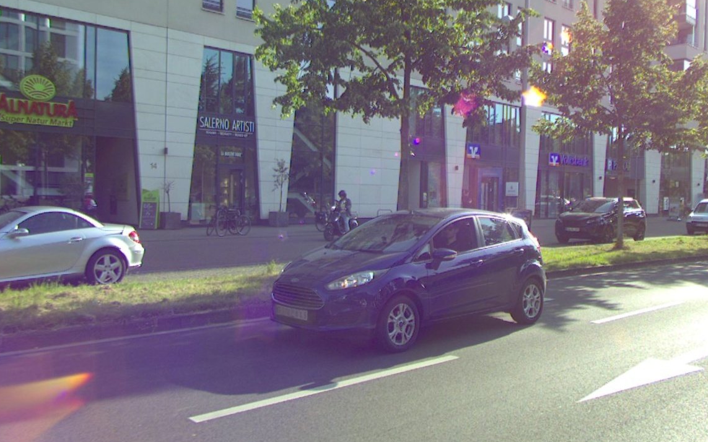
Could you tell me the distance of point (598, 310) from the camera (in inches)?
354

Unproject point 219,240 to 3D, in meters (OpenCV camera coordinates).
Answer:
(-4.14, 0.57, 18.68)

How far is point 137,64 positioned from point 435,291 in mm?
18228

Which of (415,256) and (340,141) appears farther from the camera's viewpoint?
(340,141)

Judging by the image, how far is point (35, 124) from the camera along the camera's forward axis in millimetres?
19475

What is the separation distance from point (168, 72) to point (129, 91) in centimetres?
170

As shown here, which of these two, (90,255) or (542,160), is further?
(542,160)

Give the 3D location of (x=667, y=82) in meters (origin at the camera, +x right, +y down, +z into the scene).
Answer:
(9.34, -4.02, 18.82)

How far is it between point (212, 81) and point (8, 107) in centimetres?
1971

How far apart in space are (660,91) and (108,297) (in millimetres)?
17437

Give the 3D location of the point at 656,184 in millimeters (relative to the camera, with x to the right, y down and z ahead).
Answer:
(25206, -2971, 52828)

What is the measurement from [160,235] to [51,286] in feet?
35.3

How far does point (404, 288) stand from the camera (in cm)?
646

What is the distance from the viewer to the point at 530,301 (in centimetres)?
806

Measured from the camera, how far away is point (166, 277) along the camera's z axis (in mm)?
10169

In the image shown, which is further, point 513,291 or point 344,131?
point 344,131

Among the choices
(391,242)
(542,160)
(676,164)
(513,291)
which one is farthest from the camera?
(676,164)

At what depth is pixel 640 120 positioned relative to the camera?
1877 centimetres

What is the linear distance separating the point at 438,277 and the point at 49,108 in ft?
57.3

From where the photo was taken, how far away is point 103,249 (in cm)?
982

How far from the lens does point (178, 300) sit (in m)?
7.87

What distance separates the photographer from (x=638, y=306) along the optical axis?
372 inches

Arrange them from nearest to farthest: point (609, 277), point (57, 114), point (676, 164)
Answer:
1. point (609, 277)
2. point (57, 114)
3. point (676, 164)
